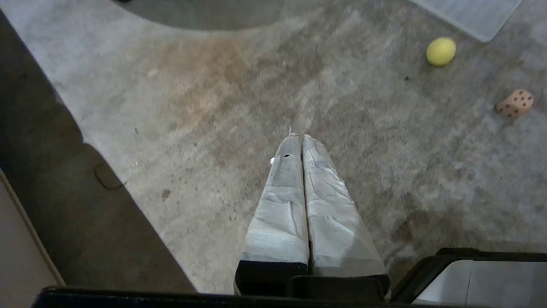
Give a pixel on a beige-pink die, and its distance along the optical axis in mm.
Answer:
(514, 103), 643 mm

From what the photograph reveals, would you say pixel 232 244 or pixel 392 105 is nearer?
pixel 232 244

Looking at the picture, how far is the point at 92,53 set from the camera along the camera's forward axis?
79.8 cm

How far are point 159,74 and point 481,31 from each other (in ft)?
2.917

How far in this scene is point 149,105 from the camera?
2.436ft

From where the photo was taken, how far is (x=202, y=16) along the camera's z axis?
0.810 metres

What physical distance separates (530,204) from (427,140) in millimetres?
258

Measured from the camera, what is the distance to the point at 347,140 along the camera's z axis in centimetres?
68.8

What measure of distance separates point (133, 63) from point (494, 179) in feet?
3.215

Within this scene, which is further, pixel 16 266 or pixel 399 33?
pixel 399 33

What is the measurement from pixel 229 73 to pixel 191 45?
0.477 feet

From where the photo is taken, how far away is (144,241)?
64.9 cm

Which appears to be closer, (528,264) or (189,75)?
(528,264)

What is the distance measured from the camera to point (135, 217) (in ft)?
2.182

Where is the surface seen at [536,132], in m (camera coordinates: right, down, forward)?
(0.640, -0.064, 0.670)

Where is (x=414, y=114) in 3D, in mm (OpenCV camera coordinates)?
(357, -112, 697)

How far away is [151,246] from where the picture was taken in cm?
64.5

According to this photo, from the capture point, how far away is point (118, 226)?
2.169ft
